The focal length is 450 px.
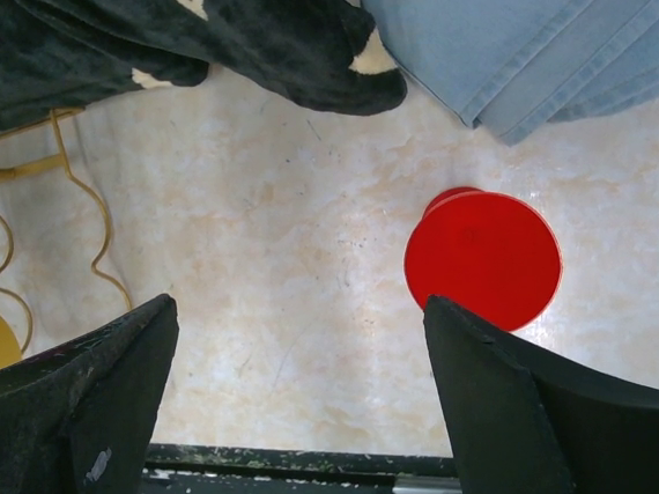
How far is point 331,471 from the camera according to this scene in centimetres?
48.8

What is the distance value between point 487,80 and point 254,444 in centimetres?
42.9

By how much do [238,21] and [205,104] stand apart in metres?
0.152

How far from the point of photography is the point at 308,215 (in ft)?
1.466

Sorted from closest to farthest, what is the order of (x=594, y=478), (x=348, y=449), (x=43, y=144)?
1. (x=594, y=478)
2. (x=348, y=449)
3. (x=43, y=144)

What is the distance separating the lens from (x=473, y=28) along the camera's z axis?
35.3cm

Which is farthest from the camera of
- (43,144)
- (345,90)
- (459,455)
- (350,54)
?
(43,144)

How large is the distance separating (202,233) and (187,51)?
0.183m

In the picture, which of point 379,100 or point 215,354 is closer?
point 379,100

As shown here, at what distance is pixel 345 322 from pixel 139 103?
315mm

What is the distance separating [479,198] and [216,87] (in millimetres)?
311

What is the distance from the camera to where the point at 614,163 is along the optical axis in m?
0.380

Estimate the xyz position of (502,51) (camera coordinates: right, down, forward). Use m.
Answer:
(0.133, -0.150, 0.348)

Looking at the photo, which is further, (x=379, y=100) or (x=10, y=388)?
(x=379, y=100)

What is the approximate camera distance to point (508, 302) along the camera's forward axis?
0.832 feet

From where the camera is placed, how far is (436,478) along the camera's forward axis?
1.504 feet

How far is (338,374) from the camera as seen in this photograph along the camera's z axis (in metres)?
0.463

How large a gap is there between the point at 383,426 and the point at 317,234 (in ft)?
0.672

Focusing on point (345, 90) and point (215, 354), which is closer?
point (345, 90)

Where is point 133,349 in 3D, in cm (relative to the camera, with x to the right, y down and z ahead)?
(-4.8, 2.5, 10.9)

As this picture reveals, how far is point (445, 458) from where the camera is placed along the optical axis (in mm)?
452

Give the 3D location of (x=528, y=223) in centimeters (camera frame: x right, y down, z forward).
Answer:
(10.6, -1.2, 24.4)

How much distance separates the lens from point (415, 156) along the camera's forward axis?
41.6 centimetres
